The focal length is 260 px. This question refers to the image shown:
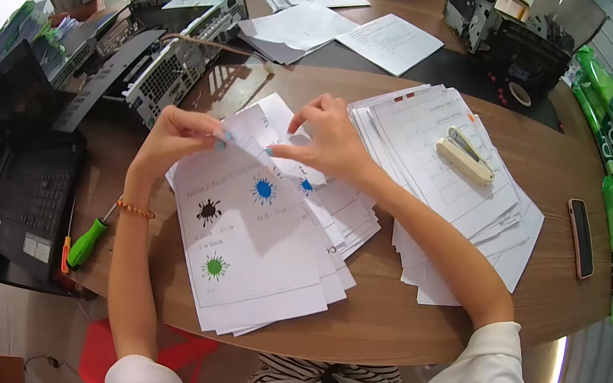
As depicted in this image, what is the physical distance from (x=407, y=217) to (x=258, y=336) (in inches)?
8.04

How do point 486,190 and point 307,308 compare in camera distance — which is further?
point 486,190

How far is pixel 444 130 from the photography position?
1.089ft

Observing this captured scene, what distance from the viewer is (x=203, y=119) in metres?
0.24

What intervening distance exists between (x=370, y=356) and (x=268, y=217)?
19.4 centimetres

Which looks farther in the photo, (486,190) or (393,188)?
(486,190)

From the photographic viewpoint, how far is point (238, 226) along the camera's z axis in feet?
0.89

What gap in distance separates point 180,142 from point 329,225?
0.600 ft

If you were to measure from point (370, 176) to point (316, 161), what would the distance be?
0.06m

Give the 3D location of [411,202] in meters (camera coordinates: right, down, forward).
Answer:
(0.106, 0.011, 0.247)

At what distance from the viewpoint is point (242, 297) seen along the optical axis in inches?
10.01

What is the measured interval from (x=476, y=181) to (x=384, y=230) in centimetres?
15.1

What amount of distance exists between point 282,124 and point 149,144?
17.2 centimetres

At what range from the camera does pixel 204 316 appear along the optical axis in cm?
25.5

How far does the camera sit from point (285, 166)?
12.53 inches

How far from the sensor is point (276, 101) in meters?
0.34

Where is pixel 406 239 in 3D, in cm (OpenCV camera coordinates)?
(12.0, 5.6, 29.0)

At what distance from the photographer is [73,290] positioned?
856 millimetres

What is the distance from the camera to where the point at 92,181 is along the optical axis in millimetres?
330

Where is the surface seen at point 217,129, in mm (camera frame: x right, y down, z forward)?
(-87, -62, 242)
